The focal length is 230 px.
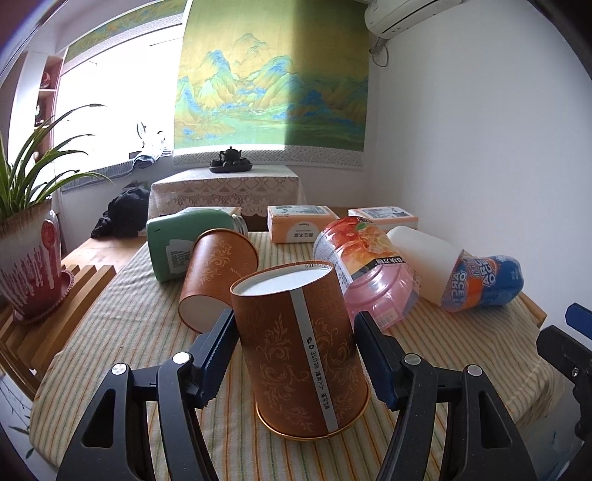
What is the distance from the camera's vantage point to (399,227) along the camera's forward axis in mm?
270

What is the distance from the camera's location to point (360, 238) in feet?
0.656

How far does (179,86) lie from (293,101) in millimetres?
904

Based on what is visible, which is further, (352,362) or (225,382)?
(225,382)

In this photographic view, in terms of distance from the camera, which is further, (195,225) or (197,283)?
(195,225)

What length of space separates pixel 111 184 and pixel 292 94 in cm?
166.6

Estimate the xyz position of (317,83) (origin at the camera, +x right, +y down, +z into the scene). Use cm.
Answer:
(15.1, -127.1, 137.4)

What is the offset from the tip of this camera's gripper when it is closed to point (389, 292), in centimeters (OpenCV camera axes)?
(7.9, 0.0, 5.2)

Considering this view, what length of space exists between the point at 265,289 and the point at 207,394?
0.159ft

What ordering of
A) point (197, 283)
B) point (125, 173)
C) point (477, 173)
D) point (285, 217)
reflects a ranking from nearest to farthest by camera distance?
point (197, 283)
point (285, 217)
point (477, 173)
point (125, 173)

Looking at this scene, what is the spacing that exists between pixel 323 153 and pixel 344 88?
0.580 meters

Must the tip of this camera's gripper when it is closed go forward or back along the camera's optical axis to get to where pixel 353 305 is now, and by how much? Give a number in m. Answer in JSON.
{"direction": "forward", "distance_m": 0.055}

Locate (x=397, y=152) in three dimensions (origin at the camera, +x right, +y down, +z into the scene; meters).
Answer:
(0.692, -0.680, 1.355)

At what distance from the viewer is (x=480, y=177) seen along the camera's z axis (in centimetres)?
72.3

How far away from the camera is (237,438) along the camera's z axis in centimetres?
10.5

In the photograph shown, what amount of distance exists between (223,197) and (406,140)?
3.899ft

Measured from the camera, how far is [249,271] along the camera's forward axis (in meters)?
0.213

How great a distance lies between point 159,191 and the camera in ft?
3.049

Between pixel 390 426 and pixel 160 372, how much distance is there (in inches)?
5.78

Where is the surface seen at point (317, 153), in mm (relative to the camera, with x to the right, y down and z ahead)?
(154, -753, 1635)

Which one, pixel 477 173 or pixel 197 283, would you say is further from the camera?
pixel 477 173

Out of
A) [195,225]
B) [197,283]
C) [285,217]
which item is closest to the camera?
[197,283]

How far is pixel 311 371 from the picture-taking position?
0.090m

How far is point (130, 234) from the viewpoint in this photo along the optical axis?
1116 millimetres

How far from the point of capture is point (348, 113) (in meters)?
1.513

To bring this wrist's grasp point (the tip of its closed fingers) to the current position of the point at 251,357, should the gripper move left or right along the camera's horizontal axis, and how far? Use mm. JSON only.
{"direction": "left", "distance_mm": 21}

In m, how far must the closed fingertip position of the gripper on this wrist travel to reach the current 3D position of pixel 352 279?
0.058
